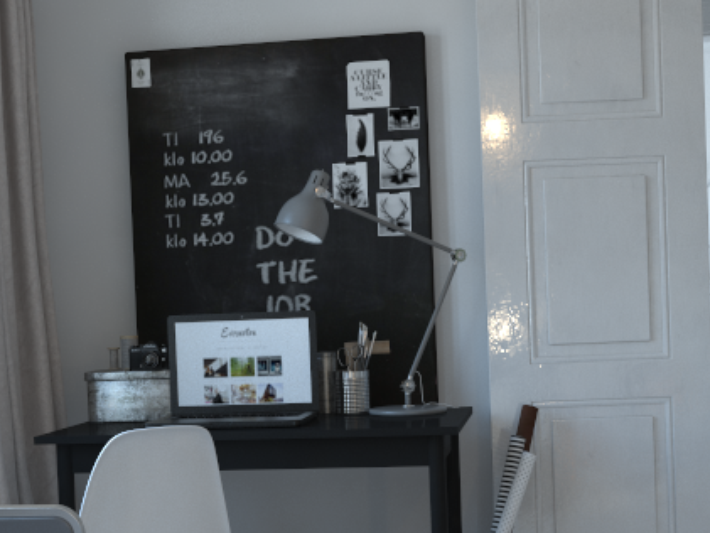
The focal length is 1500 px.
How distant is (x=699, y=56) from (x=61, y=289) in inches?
83.4

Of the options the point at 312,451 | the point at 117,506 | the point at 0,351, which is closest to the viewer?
the point at 117,506

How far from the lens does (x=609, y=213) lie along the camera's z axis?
4.50 m

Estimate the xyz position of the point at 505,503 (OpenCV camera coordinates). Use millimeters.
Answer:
(432, 683, 4296)

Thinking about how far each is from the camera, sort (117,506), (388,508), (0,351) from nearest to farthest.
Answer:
(117,506) → (0,351) → (388,508)

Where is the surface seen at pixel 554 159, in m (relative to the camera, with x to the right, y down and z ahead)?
(0.59, -0.32, 4.50)

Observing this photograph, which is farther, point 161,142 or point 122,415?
point 161,142

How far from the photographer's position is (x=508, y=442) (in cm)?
448

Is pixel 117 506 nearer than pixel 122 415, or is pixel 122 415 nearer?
pixel 117 506

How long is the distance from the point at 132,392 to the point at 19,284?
1.64 feet

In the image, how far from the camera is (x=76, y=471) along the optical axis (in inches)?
161

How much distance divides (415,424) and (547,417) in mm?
639

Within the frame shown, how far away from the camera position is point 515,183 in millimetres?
4491

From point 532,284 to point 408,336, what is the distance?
0.42 m

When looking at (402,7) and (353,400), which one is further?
(402,7)

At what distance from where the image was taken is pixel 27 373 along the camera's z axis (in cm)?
453

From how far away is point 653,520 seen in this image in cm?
448

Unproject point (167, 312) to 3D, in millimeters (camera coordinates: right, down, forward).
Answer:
(-596, 148, 4737)

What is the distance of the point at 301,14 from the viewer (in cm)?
475

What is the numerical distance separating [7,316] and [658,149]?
199cm

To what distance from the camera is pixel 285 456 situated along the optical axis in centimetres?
401

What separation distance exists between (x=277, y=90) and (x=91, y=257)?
0.81 meters

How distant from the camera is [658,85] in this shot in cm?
451
